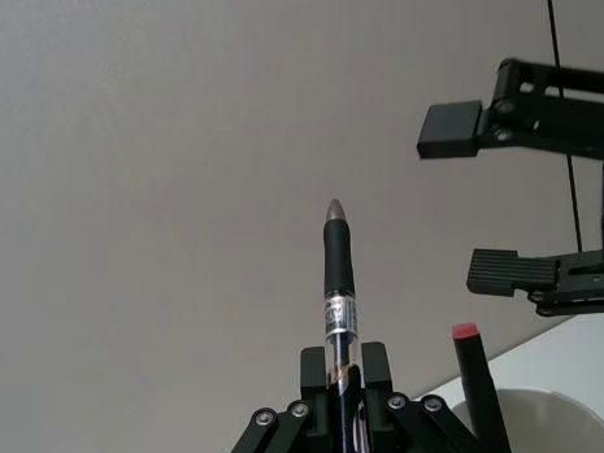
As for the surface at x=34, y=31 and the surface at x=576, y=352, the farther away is the surface at x=576, y=352.
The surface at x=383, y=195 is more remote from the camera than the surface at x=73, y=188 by 6.5 cm.
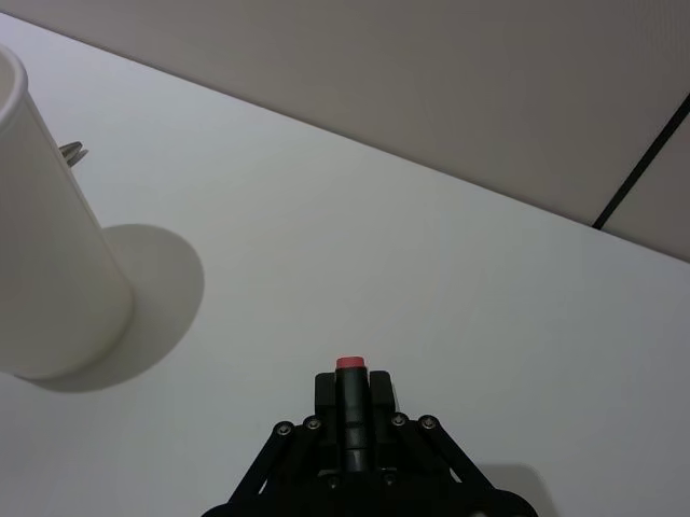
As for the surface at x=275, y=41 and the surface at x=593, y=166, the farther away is the surface at x=275, y=41.
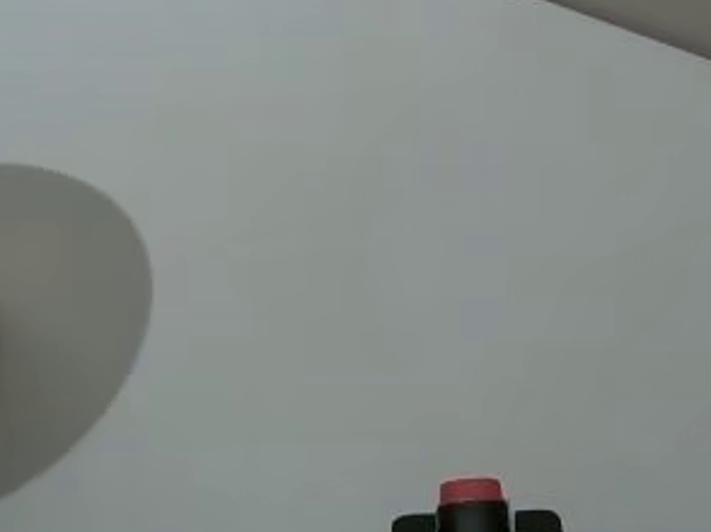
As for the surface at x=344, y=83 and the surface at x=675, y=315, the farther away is the surface at x=344, y=83.
